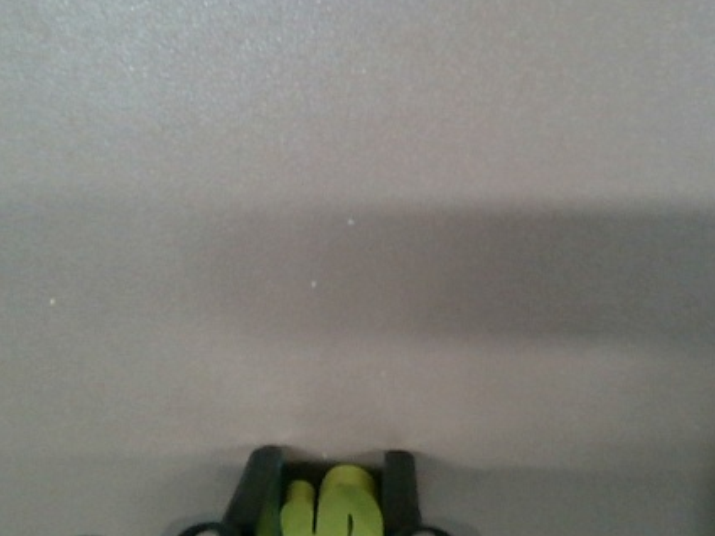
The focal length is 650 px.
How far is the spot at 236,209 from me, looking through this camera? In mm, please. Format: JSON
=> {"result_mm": 149}
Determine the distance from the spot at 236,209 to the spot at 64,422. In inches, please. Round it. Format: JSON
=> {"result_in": 3}
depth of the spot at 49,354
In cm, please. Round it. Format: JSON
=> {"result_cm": 16}
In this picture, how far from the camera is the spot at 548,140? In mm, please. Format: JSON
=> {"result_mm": 141}
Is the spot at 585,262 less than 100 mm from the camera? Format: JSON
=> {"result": false}
